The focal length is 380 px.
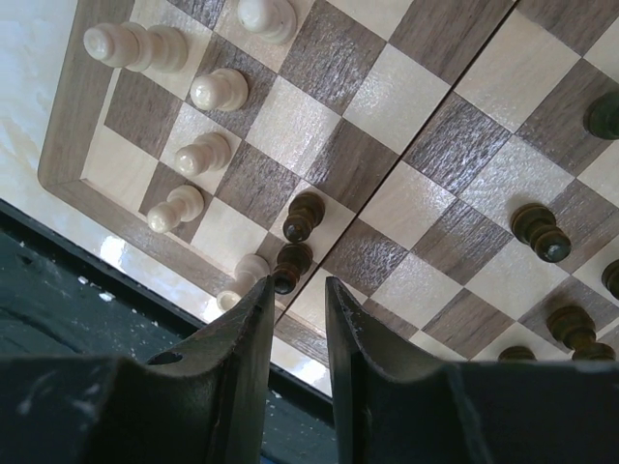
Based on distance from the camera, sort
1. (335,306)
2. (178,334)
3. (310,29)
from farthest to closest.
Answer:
1. (178,334)
2. (310,29)
3. (335,306)

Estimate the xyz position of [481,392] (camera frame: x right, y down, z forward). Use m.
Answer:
(0.015, 0.014, 0.032)

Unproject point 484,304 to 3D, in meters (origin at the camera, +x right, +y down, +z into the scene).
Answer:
(0.079, 0.031, 0.171)

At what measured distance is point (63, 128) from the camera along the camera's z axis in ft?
0.579

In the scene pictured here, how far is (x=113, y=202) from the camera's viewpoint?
0.616ft

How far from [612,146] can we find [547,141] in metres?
0.022

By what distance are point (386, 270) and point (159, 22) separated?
0.140m

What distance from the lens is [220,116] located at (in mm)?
159

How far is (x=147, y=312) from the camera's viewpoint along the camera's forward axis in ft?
0.815

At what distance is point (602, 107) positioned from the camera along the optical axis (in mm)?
125

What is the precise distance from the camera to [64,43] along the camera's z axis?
0.185 m

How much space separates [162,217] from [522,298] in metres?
0.159

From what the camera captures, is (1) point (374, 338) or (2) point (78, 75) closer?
(1) point (374, 338)

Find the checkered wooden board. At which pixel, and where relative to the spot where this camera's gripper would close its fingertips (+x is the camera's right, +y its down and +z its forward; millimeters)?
[60, 164], offset (-119, -55, 36)

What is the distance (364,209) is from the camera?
0.163 meters

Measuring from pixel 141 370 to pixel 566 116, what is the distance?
0.513 feet

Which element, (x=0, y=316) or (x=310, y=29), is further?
(x=0, y=316)

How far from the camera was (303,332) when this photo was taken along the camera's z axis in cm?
19.7
